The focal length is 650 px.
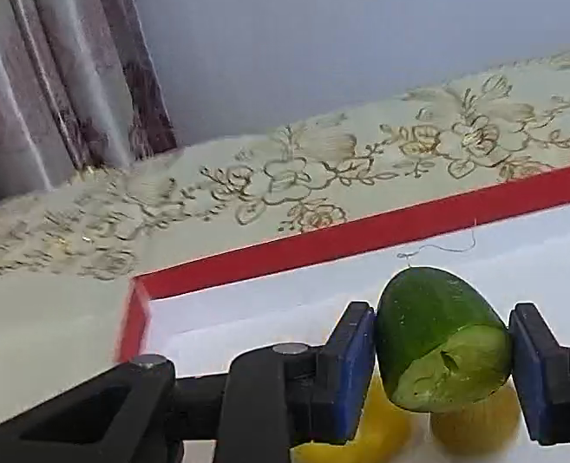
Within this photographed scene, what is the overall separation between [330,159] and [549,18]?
26.47 inches

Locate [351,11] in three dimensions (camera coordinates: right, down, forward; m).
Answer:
(0.099, -0.350, 0.996)

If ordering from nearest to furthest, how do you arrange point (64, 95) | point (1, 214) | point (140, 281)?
1. point (140, 281)
2. point (1, 214)
3. point (64, 95)

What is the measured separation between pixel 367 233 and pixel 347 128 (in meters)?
0.158

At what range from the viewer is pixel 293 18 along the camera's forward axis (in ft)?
3.405

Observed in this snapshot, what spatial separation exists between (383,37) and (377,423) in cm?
88.9

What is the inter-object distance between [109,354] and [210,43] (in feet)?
2.956

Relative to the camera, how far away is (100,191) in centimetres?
44.0

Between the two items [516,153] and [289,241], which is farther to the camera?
[516,153]

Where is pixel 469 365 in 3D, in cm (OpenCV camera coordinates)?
(3.6, 2.7, 12.5)

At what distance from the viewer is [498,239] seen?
0.910ft

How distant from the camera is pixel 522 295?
257 mm

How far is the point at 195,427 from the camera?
0.102m

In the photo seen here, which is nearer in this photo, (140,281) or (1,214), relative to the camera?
(140,281)

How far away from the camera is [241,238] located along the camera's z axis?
0.349 meters

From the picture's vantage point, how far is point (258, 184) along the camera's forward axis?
39.2 cm

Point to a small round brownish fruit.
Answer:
[472, 422]

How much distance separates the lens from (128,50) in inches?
42.35
